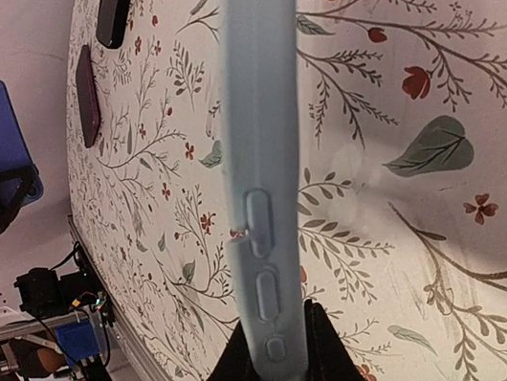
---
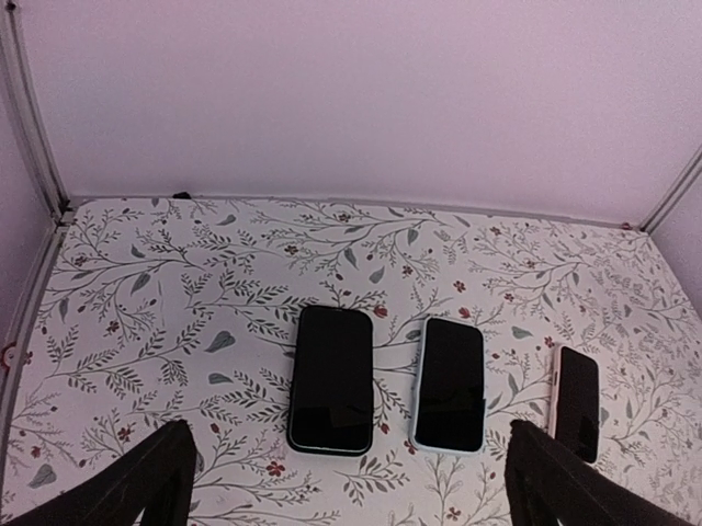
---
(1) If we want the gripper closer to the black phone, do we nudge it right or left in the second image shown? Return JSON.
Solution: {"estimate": "right"}
